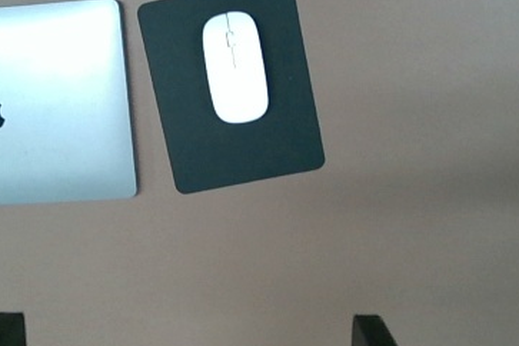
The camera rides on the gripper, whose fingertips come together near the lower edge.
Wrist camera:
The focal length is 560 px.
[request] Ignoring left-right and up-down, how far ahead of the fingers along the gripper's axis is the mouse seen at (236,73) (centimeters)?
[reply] about 41 cm
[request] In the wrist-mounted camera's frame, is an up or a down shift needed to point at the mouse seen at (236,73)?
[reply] up
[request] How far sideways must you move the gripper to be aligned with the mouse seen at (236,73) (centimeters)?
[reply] right by 2 cm
